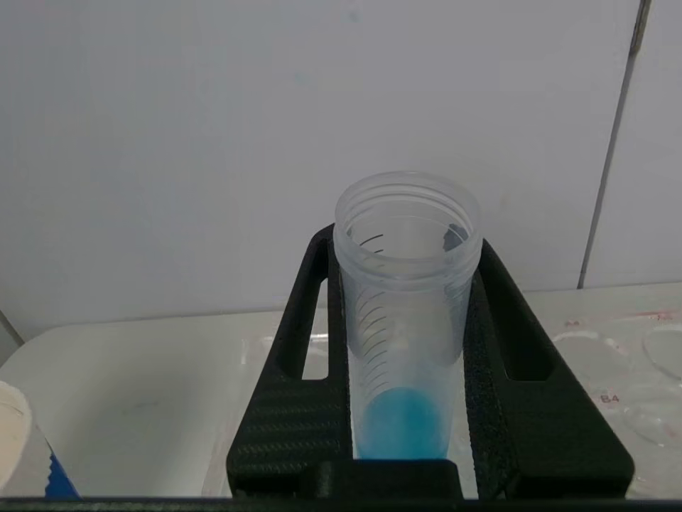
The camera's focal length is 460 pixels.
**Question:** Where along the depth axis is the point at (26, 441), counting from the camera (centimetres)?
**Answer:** The range from the camera to the point at (26, 441) is 15.4cm.

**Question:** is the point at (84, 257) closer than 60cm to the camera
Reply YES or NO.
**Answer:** YES

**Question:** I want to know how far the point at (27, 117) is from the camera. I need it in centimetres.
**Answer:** In camera coordinates, the point at (27, 117) has a depth of 26.6cm.

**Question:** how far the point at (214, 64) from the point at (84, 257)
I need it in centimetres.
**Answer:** Going straight from the point at (214, 64) to the point at (84, 257) covers 17.6cm.

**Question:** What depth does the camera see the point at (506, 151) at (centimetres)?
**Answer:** The point at (506, 151) lies at roughly 25.7cm from the camera.

